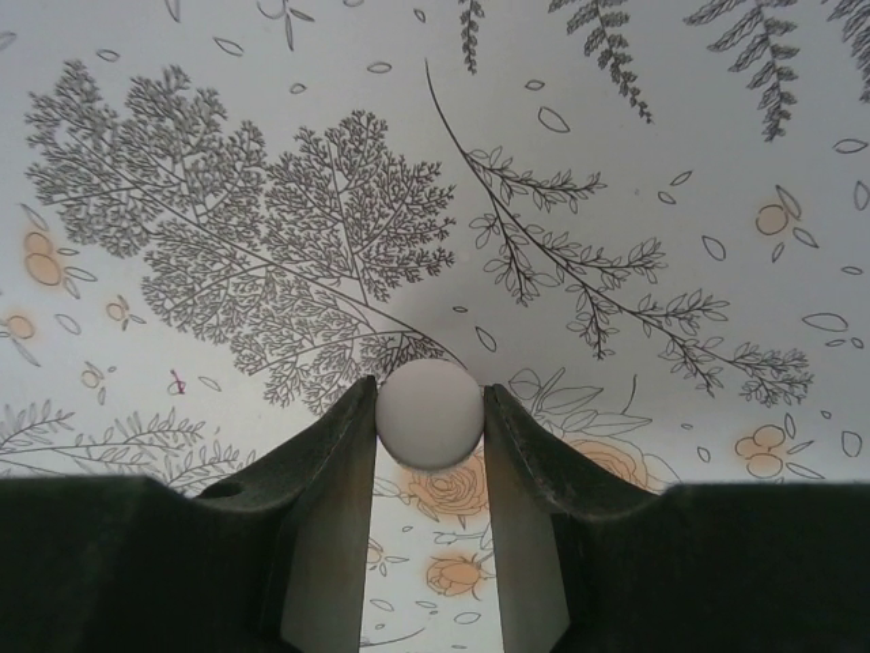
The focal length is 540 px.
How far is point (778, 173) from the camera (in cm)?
12.6
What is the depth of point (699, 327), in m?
0.142
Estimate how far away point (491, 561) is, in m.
0.180
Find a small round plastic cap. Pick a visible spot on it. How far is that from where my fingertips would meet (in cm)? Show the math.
Where the fingertips would meet: at (431, 393), depth ≈ 14.9 cm
Small round plastic cap: at (431, 412), depth ≈ 13.5 cm
Forward = object depth - fingertip depth = 13.5 - 14.9 = -1.4 cm
Right of the fingertips ≈ 0.0 cm
Down from the fingertips ≈ 0.3 cm
Straight-line distance = √(forward² + right² + down²) = √((-1.4)² + 0.0² + 0.3²) = 1.4 cm
